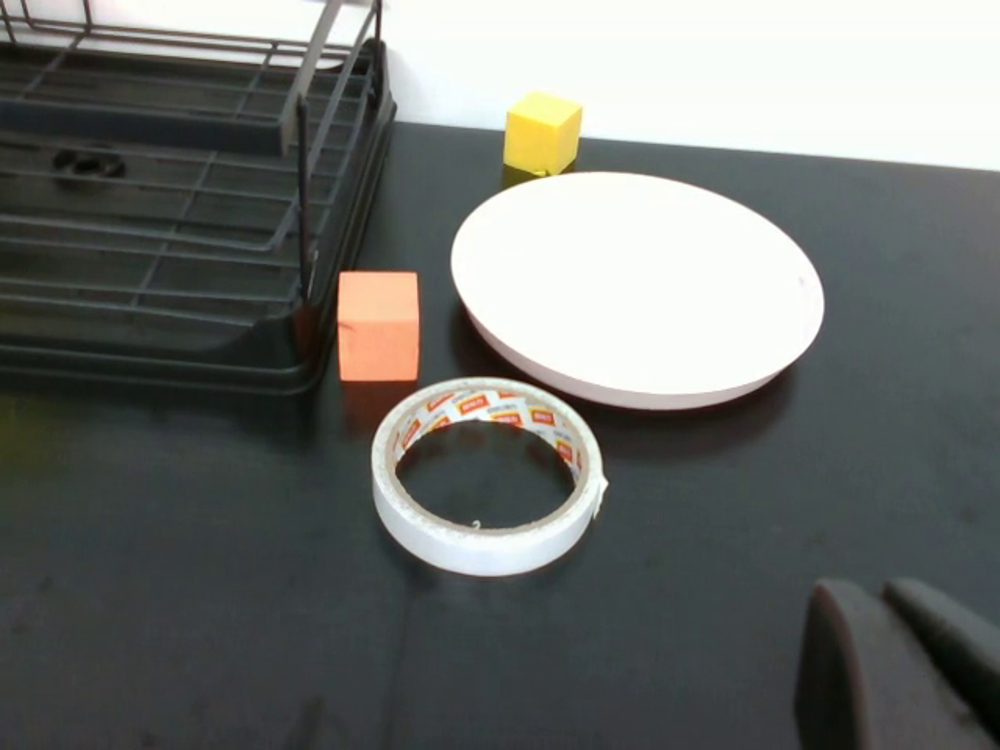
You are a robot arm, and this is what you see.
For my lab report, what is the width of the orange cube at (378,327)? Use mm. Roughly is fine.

36 millimetres

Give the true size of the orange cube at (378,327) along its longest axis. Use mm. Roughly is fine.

52 millimetres

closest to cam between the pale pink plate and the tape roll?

the tape roll

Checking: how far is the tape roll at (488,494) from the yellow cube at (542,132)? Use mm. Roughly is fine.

285 millimetres

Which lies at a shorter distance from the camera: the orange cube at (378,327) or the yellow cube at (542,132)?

the orange cube

